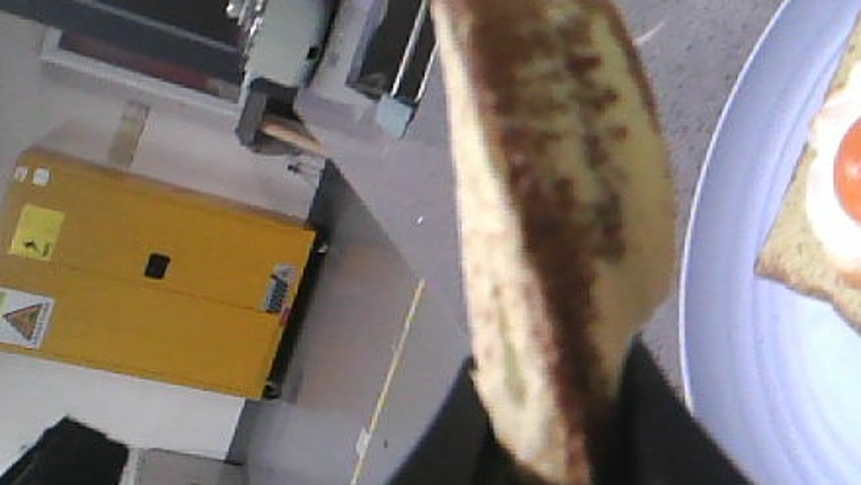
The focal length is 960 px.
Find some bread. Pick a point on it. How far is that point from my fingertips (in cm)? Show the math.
Where the fingertips would meet: pixel (566, 423), depth ≈ 11.7 cm
Bread: pixel (558, 147), depth ≈ 9.1 cm
Forward = object depth - fingertip depth = 9.1 - 11.7 = -2.6 cm
Right of the fingertips ≈ -0.1 cm
Down from the fingertips ≈ -3.3 cm
Distance = √(forward² + right² + down²) = √((-2.6)² + (-0.1)² + (-3.3)²) = 4.2 cm
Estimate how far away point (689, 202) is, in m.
0.44
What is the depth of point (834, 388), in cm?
31.3
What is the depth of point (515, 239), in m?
0.09
